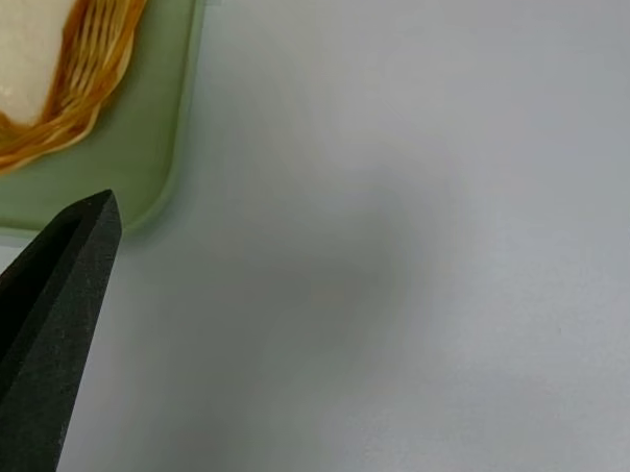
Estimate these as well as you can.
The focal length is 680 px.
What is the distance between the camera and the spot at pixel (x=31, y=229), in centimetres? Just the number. 27.0
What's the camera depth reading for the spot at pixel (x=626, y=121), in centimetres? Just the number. 26.5
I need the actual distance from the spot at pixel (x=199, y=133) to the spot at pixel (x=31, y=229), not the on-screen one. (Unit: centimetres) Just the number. 7.7
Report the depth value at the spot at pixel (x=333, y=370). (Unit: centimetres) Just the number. 25.6
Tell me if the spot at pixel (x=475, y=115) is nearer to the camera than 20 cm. nope
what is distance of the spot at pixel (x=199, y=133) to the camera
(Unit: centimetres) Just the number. 27.5
